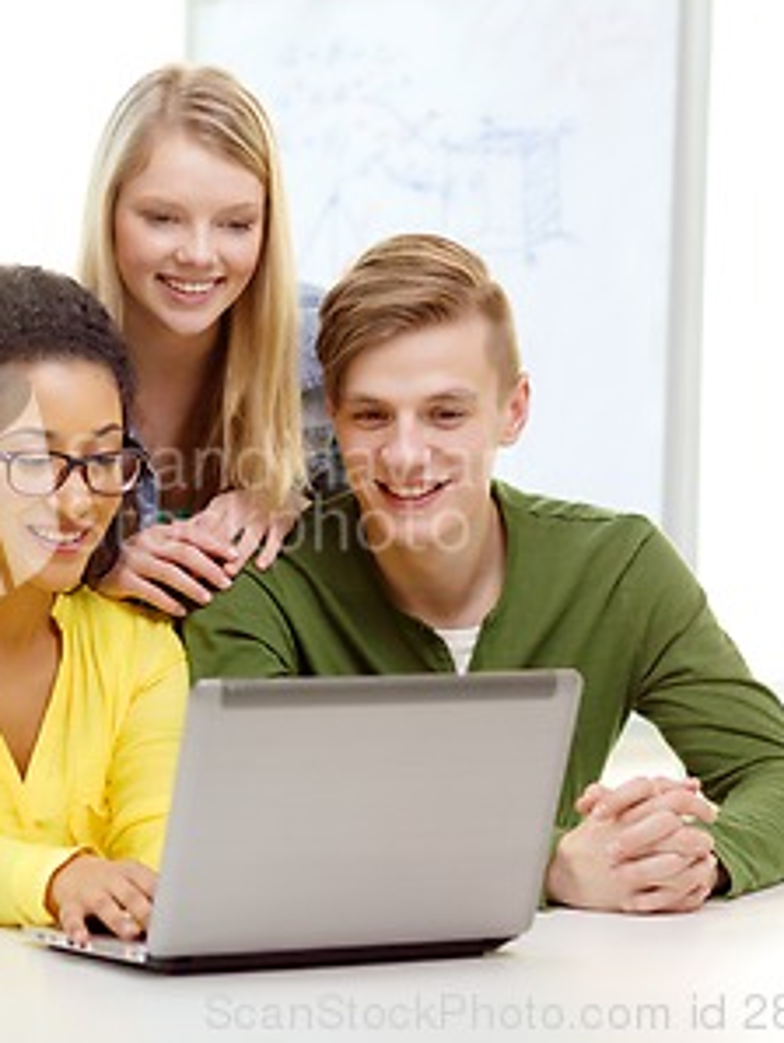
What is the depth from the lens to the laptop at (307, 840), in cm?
283.6
